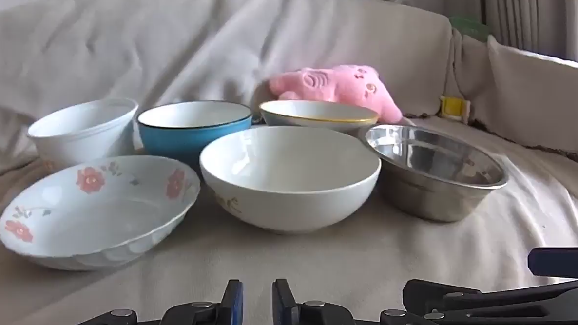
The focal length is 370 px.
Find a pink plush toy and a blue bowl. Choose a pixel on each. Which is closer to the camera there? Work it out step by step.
Pink plush toy: pixel (357, 85), depth ≈ 64.3 cm
Blue bowl: pixel (176, 131), depth ≈ 37.1 cm
Comparison: 37.1 < 64.3
Closer to the camera: blue bowl
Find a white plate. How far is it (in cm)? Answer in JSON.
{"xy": [98, 215], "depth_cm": 35.0}
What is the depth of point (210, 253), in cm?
29.7
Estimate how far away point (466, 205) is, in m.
0.310
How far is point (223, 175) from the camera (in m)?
0.344
